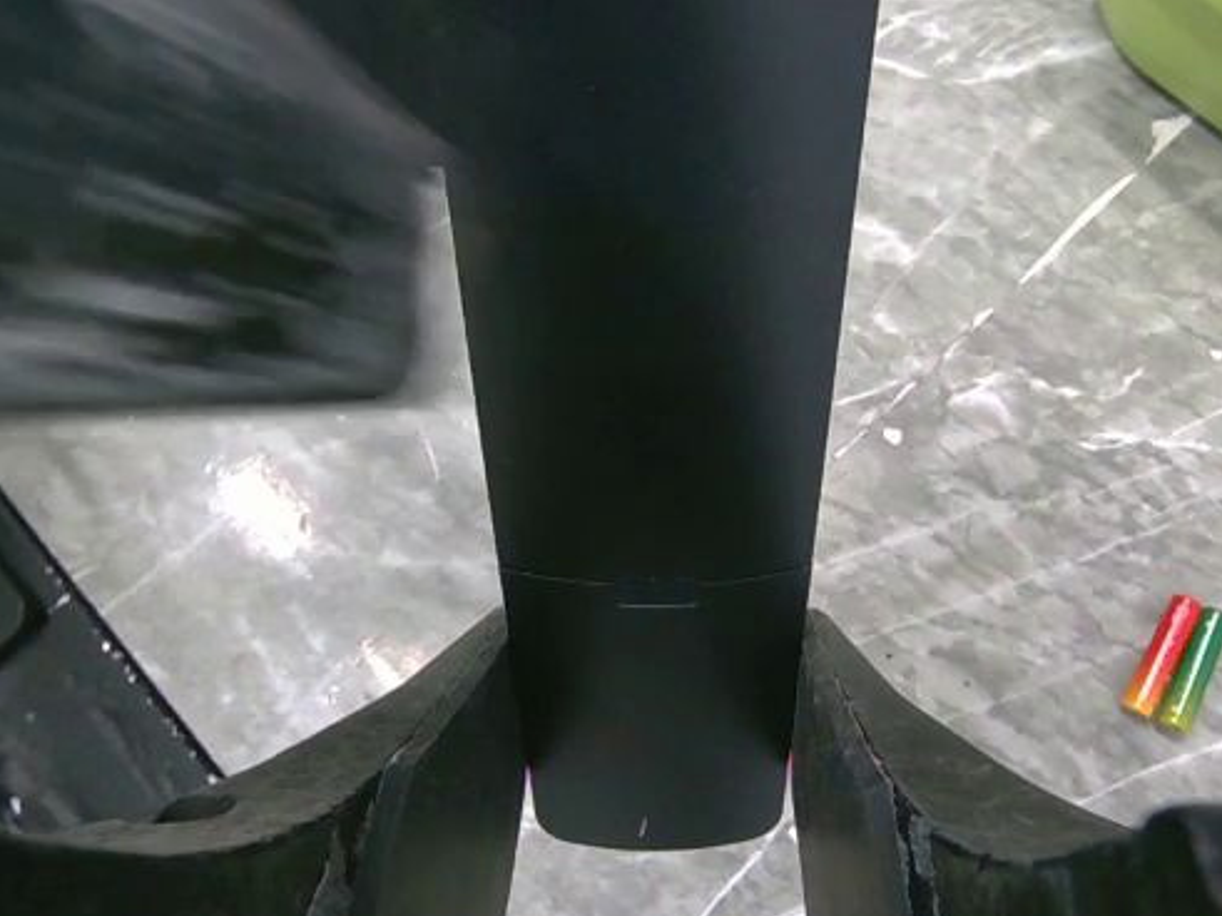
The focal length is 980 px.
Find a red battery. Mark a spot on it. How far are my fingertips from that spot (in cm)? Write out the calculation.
Where the fingertips would meet: pixel (657, 631), depth ≈ 14.9 cm
Red battery: pixel (1180, 616), depth ≈ 32.7 cm
Forward = object depth - fingertip depth = 32.7 - 14.9 = 17.8 cm
Right of the fingertips ≈ 16.9 cm
Down from the fingertips ≈ 1.7 cm
Distance = √(forward² + right² + down²) = √(17.8² + 16.9² + 1.7²) = 24.6 cm
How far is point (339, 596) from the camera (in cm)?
35.3
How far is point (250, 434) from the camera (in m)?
0.37
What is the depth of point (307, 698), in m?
0.35
